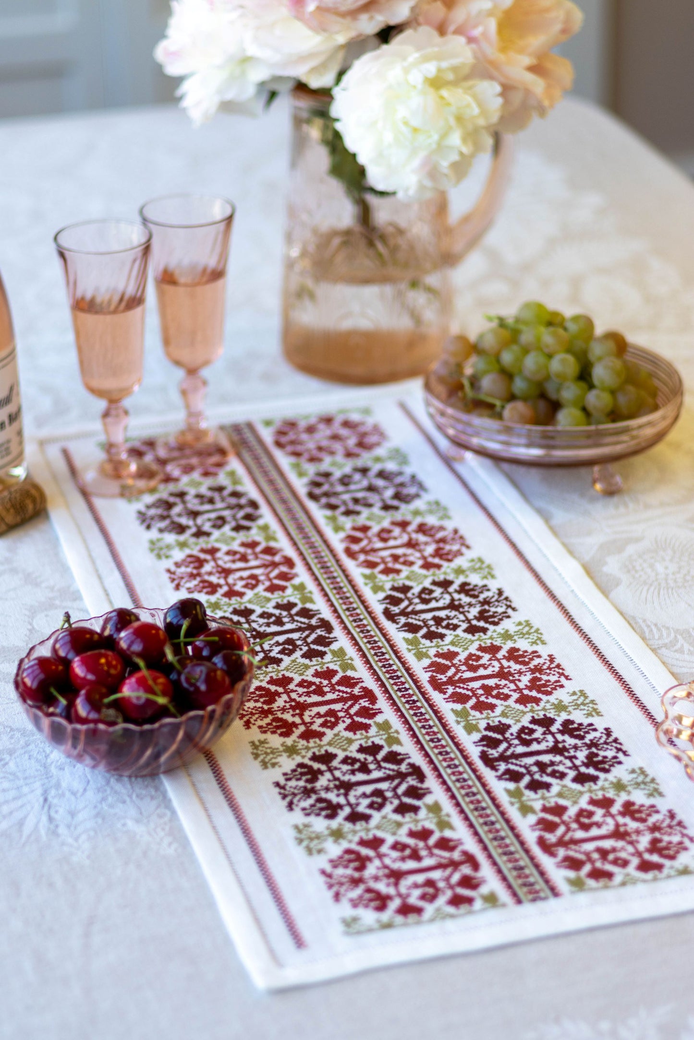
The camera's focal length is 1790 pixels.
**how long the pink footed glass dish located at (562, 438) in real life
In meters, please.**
0.16

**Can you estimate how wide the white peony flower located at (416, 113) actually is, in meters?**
0.11

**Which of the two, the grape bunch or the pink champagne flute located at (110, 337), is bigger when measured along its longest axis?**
pink champagne flute

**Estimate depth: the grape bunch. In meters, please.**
1.23

